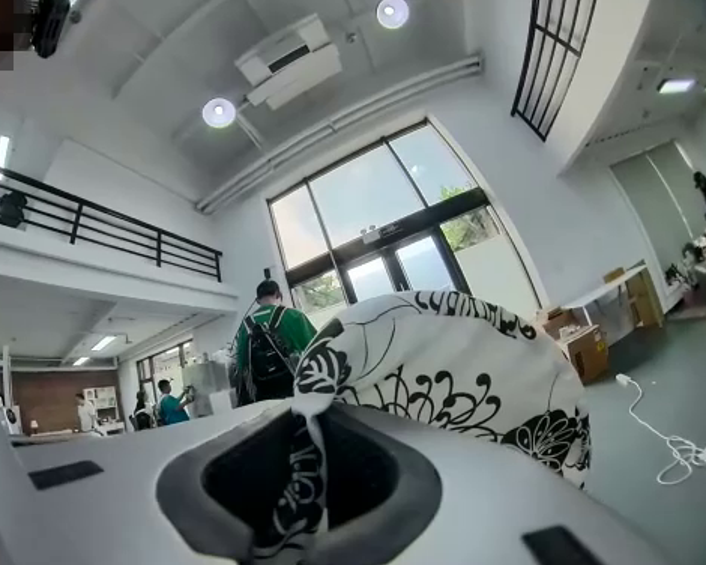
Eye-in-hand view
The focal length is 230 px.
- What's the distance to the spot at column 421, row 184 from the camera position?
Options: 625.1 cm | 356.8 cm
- 356.8 cm
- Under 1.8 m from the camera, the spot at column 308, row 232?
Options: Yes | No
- No
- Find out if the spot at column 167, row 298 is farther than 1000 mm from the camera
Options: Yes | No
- Yes
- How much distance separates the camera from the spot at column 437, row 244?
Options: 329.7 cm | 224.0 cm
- 329.7 cm
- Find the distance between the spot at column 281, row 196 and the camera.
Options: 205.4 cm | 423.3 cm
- 423.3 cm
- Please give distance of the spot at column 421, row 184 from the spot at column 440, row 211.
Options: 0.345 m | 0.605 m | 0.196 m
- 0.605 m
